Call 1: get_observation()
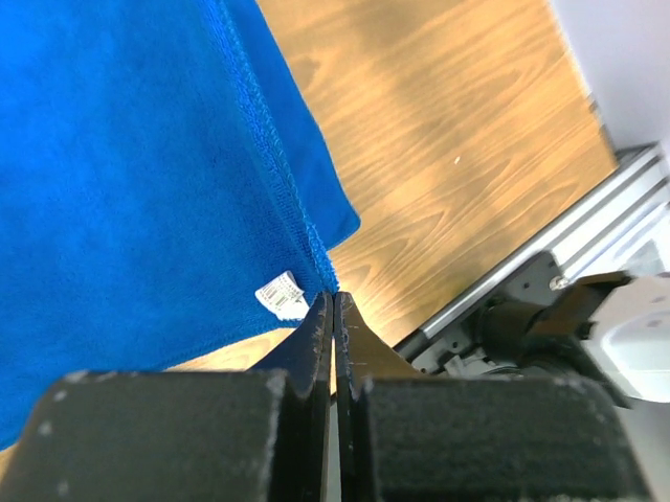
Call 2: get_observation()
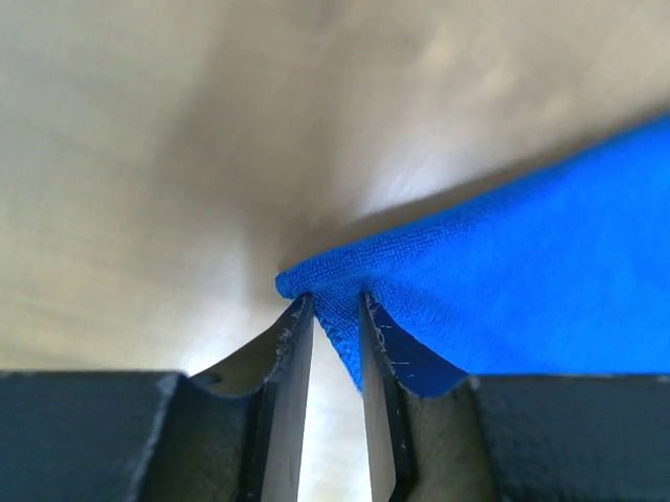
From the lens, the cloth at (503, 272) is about 0.154 m away.
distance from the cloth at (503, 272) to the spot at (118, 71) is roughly 0.144 m
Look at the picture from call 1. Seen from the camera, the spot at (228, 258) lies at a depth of 0.301 m.
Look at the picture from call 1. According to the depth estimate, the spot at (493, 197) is 0.402 m from the camera.
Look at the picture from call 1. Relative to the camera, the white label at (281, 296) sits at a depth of 0.310 m.
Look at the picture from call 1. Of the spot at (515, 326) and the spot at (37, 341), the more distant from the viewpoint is the spot at (515, 326).
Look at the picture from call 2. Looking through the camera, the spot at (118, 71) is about 0.116 m away.
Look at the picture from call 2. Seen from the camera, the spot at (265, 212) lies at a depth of 0.136 m.
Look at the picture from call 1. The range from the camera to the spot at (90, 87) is 0.274 m.
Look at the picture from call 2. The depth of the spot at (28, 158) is 0.122 m.
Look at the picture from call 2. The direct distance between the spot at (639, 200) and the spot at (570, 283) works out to 0.038 m.
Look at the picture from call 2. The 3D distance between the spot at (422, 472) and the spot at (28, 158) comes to 0.137 m.
